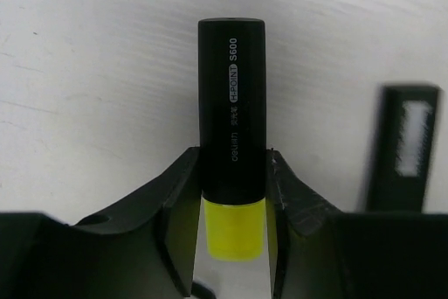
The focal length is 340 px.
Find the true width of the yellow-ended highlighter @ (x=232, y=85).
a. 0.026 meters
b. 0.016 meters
a. 0.026 meters
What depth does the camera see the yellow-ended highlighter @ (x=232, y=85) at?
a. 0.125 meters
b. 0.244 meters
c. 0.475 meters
a. 0.125 meters
